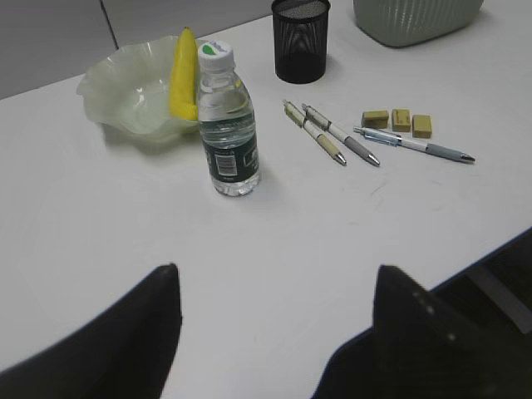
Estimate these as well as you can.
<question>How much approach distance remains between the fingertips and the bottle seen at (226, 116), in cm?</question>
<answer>Roughly 29 centimeters</answer>
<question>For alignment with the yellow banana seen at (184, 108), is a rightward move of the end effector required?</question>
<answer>No</answer>
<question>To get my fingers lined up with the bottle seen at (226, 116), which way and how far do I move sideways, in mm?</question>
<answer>Left by 43 millimeters</answer>
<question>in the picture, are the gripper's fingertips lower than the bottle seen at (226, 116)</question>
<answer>Yes</answer>
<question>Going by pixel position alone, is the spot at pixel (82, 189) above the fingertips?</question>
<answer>Yes</answer>
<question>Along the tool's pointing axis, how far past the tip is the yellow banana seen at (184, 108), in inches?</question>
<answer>Roughly 17 inches</answer>
